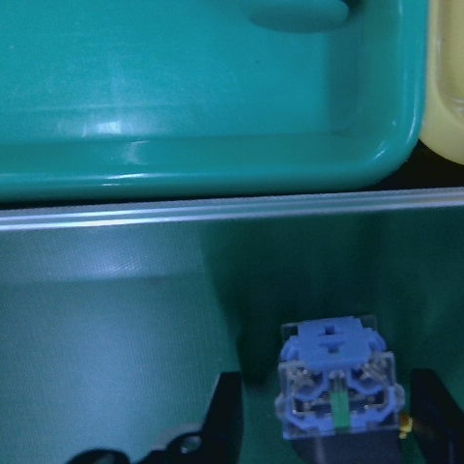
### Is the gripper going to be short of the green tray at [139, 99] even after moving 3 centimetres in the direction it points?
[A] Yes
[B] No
A

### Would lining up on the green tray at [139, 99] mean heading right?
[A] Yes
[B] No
B

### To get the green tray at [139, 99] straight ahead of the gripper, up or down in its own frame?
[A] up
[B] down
A

